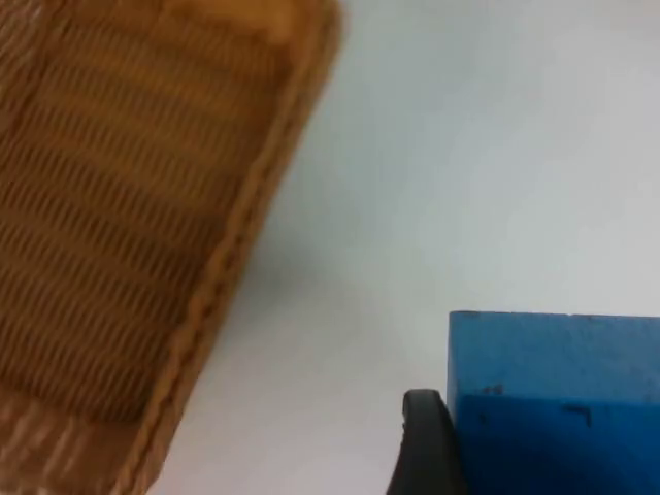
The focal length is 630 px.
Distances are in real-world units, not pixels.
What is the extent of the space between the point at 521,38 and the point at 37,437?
0.322 meters

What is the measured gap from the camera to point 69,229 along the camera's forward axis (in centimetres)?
34.6

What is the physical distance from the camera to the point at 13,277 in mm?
348

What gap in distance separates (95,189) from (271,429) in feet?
0.530

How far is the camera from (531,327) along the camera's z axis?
0.386 ft

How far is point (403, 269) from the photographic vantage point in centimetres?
34.0

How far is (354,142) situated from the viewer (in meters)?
0.345

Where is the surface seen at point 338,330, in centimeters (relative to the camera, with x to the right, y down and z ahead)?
(0.3, 3.9, 34.3)

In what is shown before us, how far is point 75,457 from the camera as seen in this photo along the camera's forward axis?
0.312 metres

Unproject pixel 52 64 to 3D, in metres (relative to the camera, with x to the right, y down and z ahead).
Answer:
(-0.153, -0.106, 0.347)

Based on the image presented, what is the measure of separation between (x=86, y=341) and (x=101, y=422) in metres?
0.044

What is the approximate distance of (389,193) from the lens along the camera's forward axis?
34.2 centimetres

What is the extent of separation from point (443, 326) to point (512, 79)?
136 millimetres

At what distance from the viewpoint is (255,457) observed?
346mm
